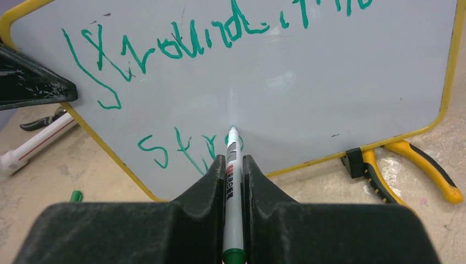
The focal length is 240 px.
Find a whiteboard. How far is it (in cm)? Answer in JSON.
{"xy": [316, 72], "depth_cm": 17.9}
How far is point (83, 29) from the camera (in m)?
0.155
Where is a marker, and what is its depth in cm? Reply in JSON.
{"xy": [232, 224], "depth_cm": 9.5}
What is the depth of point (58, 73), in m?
0.173
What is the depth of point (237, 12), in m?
0.153
